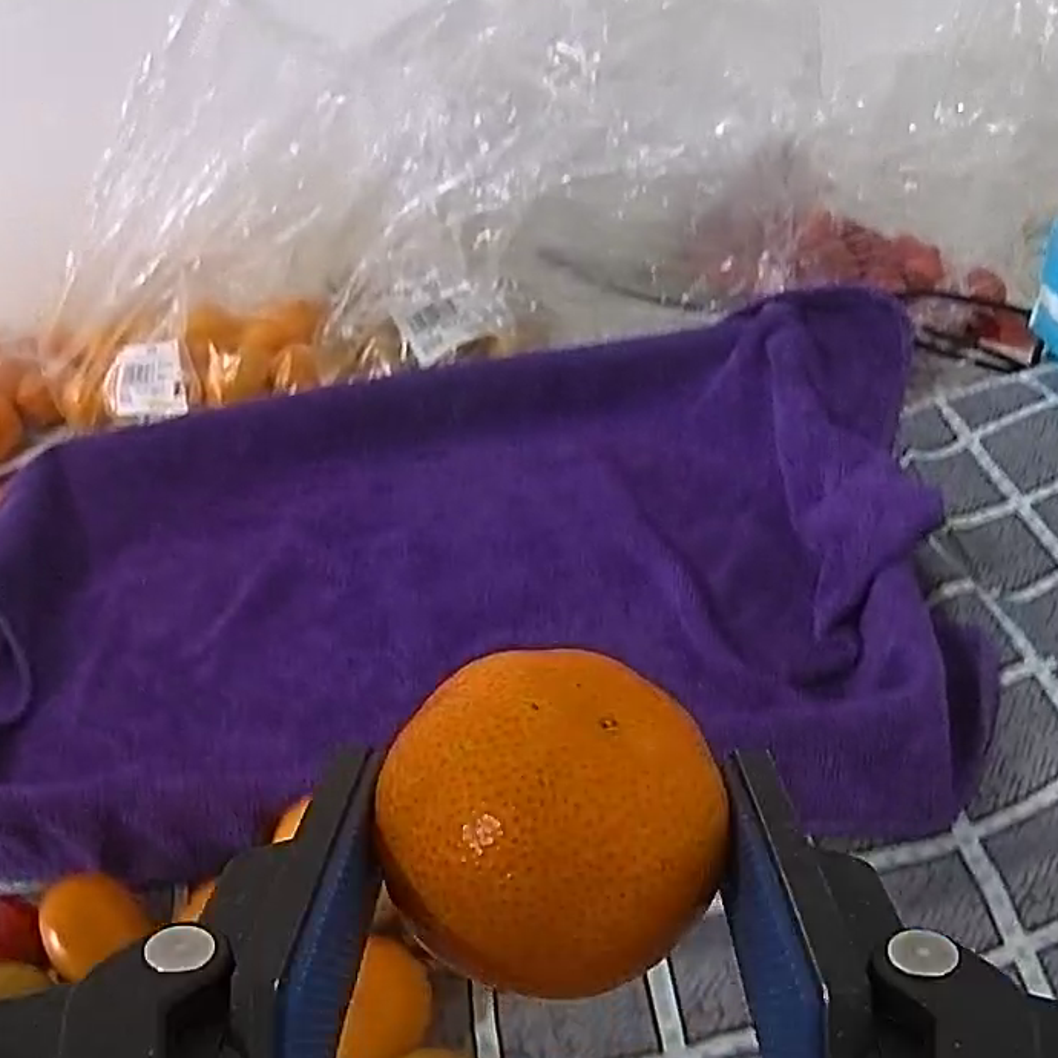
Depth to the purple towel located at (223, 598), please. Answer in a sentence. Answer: Relative to the camera, the purple towel located at (223, 598) sits at a depth of 33.5 cm.
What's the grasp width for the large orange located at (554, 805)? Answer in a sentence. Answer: The span of the large orange located at (554, 805) from edge to edge is 3.8 cm.
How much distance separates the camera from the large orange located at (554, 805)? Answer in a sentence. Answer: The z-distance from the camera to the large orange located at (554, 805) is 9.3 cm.
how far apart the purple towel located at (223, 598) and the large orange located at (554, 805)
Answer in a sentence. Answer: distance from the purple towel located at (223, 598) to the large orange located at (554, 805) is roughly 27.1 cm
